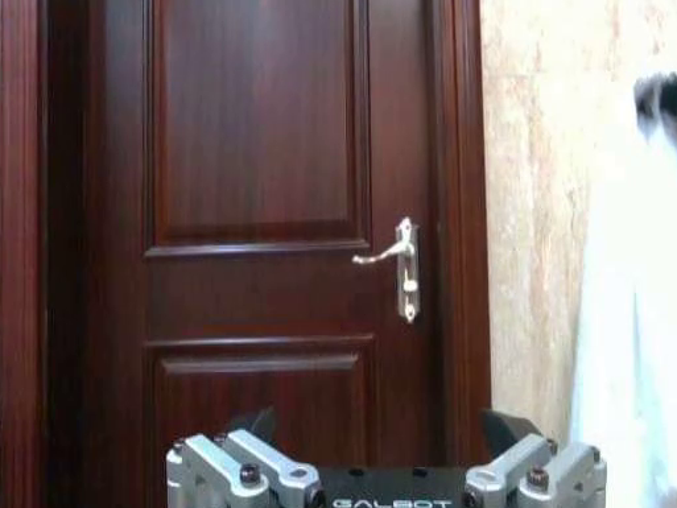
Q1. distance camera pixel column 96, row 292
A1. Roughly 33.6 in from the viewpoint.

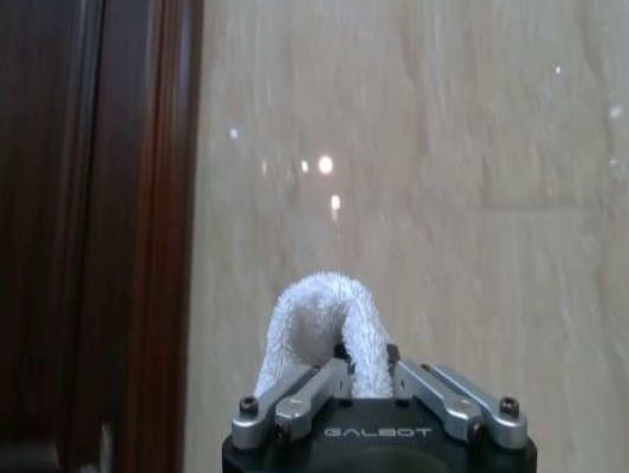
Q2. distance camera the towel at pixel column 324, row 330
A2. Roughly 7.1 in from the viewpoint.

